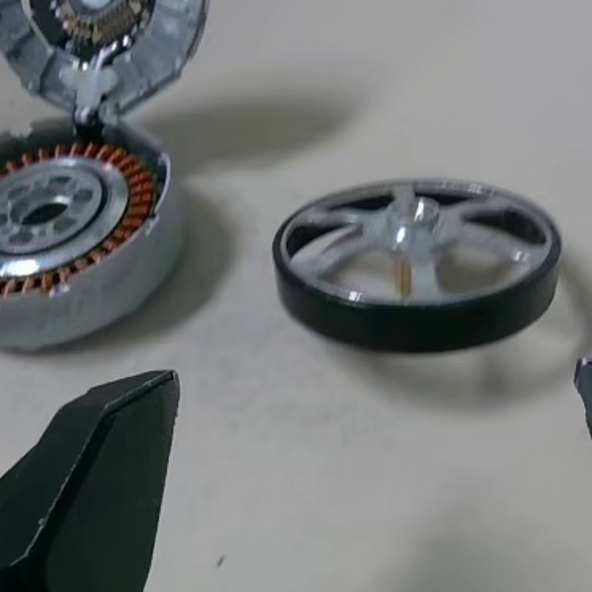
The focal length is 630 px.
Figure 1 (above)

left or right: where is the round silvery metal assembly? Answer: right
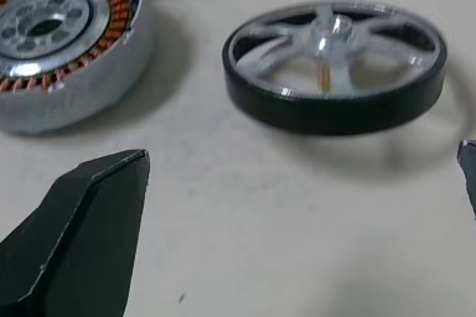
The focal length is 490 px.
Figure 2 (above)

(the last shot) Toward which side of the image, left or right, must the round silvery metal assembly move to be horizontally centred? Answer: left
